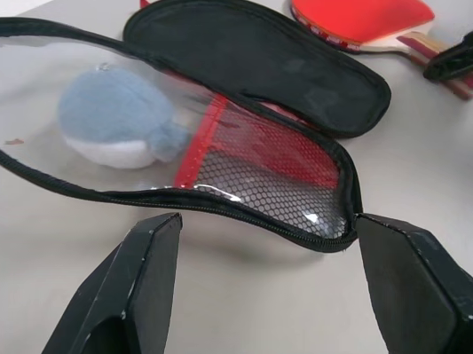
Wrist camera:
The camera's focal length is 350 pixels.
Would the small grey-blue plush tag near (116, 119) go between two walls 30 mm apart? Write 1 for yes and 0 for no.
0
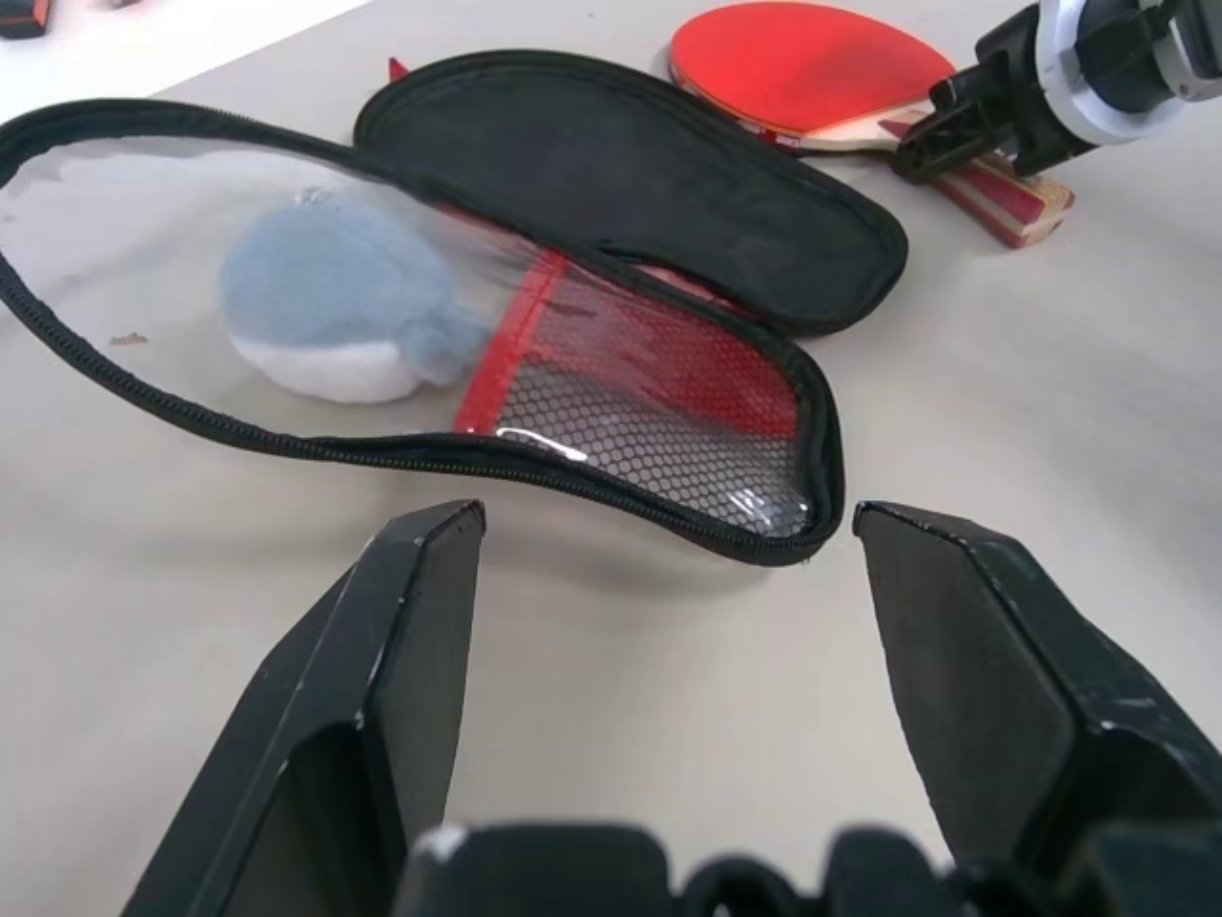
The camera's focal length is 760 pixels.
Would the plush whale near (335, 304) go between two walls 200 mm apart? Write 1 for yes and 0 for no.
1
